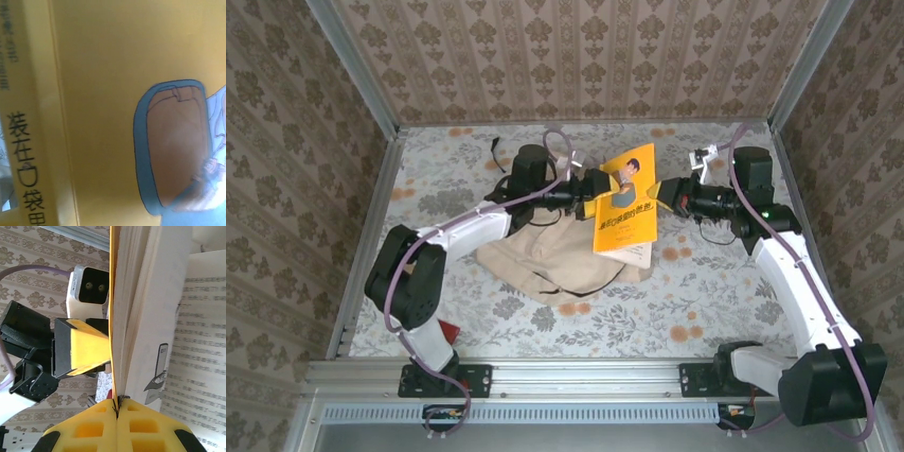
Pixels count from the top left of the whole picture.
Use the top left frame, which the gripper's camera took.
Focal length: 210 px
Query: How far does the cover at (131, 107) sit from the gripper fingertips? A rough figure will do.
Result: 5 cm
